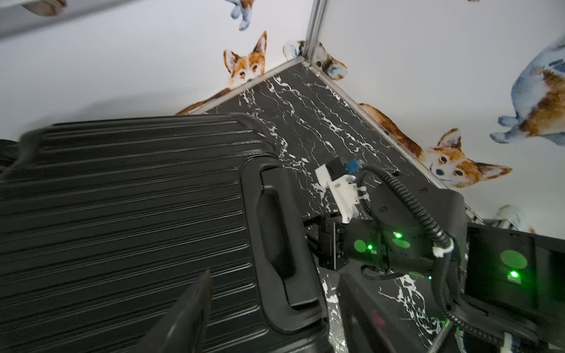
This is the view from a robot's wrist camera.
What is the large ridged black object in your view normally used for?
It is normally used for carrying clothes and belongings when travelling.
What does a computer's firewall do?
Filters network traffic
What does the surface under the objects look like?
Black with white marble-like veins
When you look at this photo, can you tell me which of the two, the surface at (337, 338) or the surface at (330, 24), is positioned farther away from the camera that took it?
The surface at (330, 24).
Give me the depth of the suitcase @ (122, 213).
0.224 m.
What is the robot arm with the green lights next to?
A black suitcase
